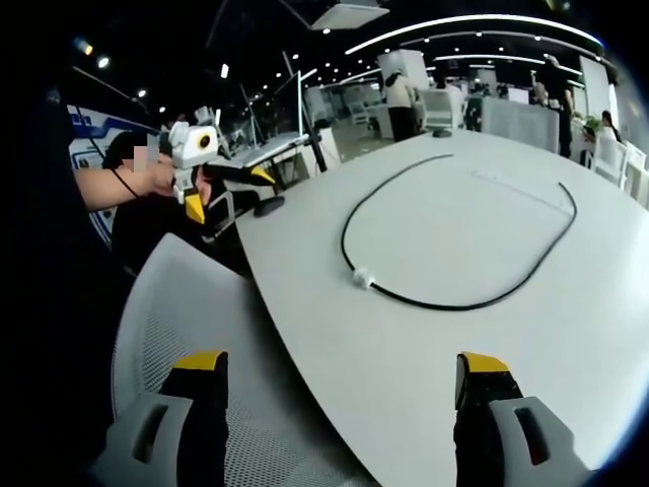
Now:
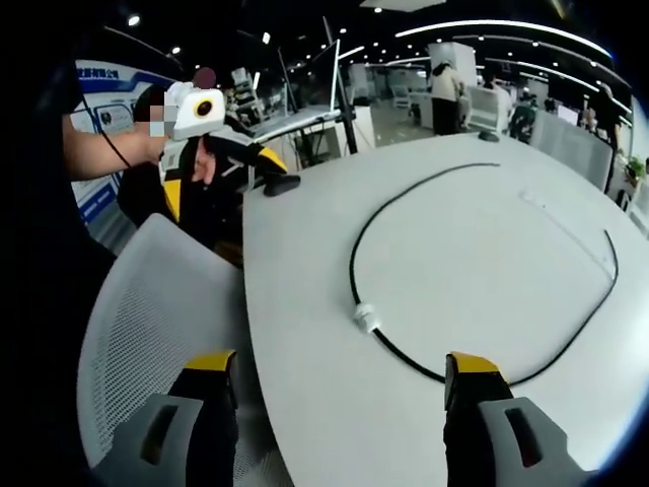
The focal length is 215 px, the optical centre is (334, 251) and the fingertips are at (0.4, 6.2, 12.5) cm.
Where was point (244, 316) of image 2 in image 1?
[260, 304]
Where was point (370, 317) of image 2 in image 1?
[365, 275]
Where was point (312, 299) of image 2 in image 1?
[317, 276]
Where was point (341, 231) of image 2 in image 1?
[328, 226]
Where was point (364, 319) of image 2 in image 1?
[362, 278]
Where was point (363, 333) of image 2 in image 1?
[363, 289]
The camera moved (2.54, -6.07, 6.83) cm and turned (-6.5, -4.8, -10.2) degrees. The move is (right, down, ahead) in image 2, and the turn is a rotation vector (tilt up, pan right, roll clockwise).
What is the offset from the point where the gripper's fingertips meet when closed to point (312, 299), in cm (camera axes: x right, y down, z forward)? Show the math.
Same point in image 1: (317, 276)
Lens distortion: small
With the camera's turn undone = (317, 276) rotated by (6.5, 4.8, 10.2) degrees = (333, 250)
Shift in y = 250 - 299 = -49 px
Pixels from centre = 250 - 251 = -1 px
Depth = (focal length * move down - pixels from centre * move ahead) / shift = (215 * (-6.07) - (-1) * 6.83) / (-49) = (-1305.05 - (-6.83)) / (-49) = -1298.22 / (-49) = 26.5 cm
Right of the camera = (x - centre x) * depth / focal length = (312 - 334) * 26.5 / 215 = -2.7 cm
Down from the camera = (y - centre y) * depth / focal length = (299 - 251) * 26.5 / 215 = 5.9 cm
From the fingertips = (right, down, depth) - fingertips = (-2.7, 5.9, 26.5) - (0.4, 6.2, 12.5) = (-3.1, -0.3, 14.0) cm
Between the fingers? no
